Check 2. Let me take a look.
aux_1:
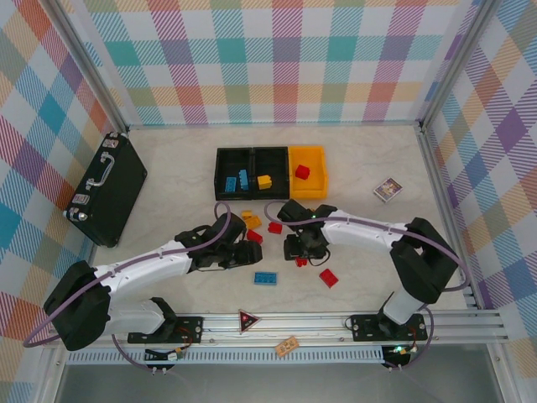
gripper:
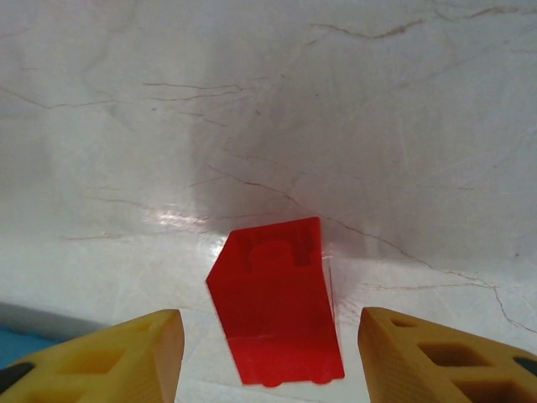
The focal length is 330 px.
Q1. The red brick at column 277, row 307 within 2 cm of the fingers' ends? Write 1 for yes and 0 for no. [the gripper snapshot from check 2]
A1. 1

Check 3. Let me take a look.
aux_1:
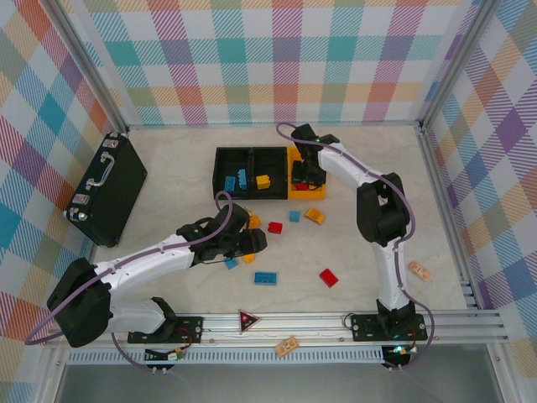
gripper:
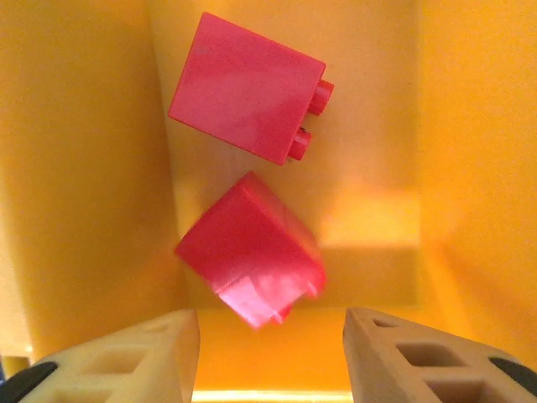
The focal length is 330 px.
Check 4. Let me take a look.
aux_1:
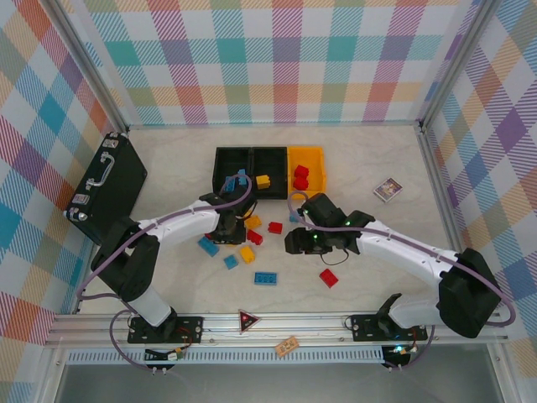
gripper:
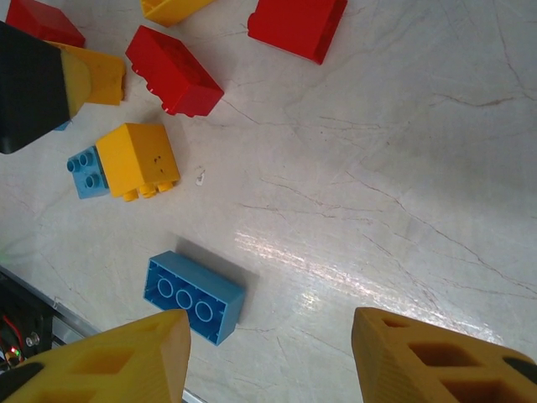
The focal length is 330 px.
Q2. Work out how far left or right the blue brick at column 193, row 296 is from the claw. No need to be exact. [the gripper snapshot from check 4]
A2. Roughly 5 cm left for the blue brick at column 193, row 296.

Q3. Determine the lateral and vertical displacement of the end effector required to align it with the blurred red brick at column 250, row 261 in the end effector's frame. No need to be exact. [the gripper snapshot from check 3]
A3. Move 1 cm left and 1 cm up.

